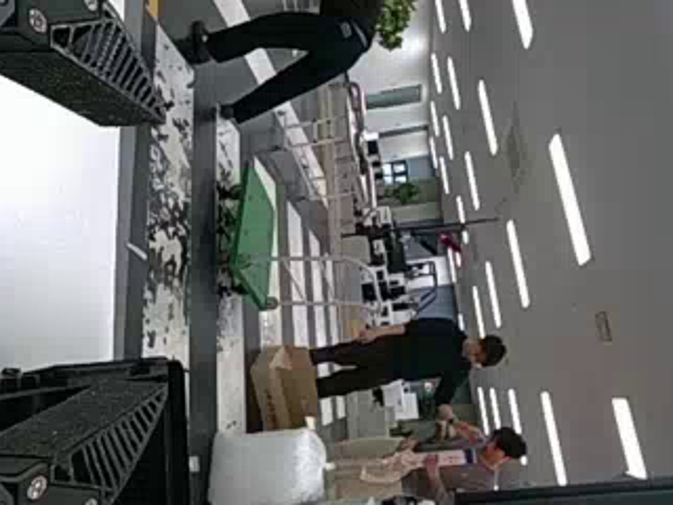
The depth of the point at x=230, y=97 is 130.9in.
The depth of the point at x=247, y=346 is 121.0in.
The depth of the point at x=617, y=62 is 126.6in.
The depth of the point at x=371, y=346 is 146.3in.
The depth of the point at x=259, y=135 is 155.5in.
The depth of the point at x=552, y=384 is 224.6in.
